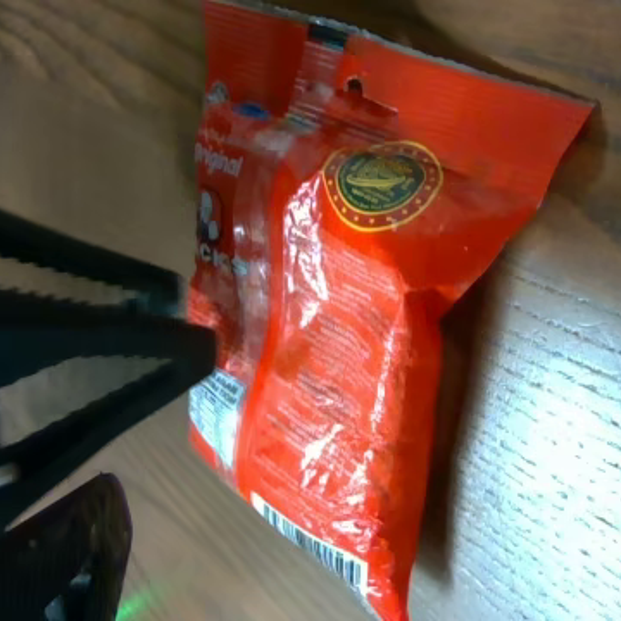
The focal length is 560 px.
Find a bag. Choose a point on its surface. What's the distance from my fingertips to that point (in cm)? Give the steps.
Where the fingertips would meet: pixel (364, 513), depth: about 9.5 cm
Bag: pixel (376, 154), depth: about 13.8 cm
Ahead = object depth - fingertip depth = 13.8 - 9.5 = 4.3 cm
Right of the fingertips: about 0.3 cm
Down from the fingertips: about -7.3 cm
Straight-line distance = sqrt(ahead^2 + right^2 + down^2) = sqrt(4.3^2 + 0.3^2 + (-7.3)^2) = 8.5 cm
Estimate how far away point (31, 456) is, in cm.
14.1
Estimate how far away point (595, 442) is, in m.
0.136
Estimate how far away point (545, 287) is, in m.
0.138
